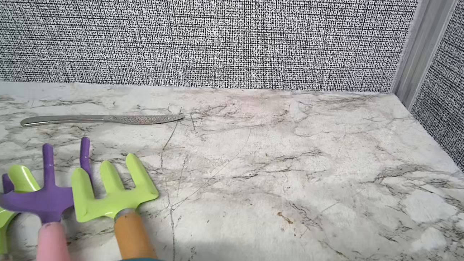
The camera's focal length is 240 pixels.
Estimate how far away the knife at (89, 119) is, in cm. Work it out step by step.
Physical size ≈ 23.1 cm
Edges: (20, 121), (181, 118)
Size in the image = sqrt((181 - 20)^2 + (121 - 118)^2) = 161 px
Distance from the camera = focal length * physical size / size in the image = 240 * 23.1 / 161 = 34.4 cm
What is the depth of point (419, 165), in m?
0.31
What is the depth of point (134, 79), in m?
0.47
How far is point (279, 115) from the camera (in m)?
0.39
